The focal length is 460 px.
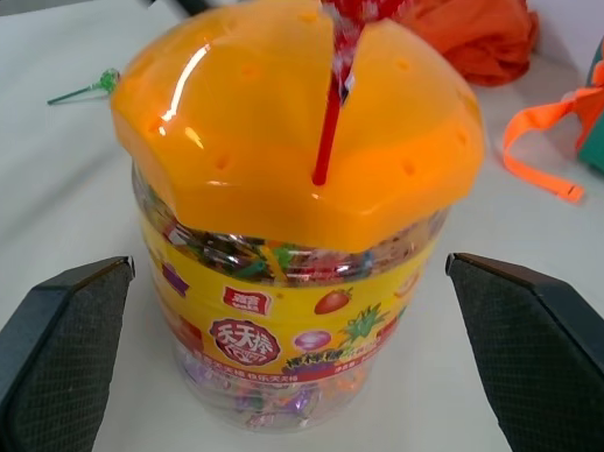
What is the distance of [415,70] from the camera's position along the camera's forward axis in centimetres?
16.8

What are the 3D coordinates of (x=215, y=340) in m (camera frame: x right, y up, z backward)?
(-0.040, -0.052, -0.207)

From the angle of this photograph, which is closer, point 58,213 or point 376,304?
point 376,304

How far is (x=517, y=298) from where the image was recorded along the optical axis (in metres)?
0.08

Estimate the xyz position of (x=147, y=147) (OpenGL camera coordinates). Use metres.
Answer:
(-0.051, 0.026, -0.150)

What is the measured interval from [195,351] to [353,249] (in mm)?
116

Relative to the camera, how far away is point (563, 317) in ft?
0.23

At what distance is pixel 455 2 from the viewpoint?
590 millimetres

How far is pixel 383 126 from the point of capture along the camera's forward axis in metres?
0.15

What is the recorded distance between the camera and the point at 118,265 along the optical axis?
0.09 metres

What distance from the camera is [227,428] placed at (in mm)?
275

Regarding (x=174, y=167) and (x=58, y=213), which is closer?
(x=174, y=167)

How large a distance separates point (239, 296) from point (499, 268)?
0.11 meters

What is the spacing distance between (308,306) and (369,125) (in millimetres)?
72

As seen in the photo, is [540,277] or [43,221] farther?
[43,221]

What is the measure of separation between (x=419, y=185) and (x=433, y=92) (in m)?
0.04

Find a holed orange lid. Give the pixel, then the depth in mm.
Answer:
(290, 100), 145 mm

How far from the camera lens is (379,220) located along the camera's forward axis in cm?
14.5
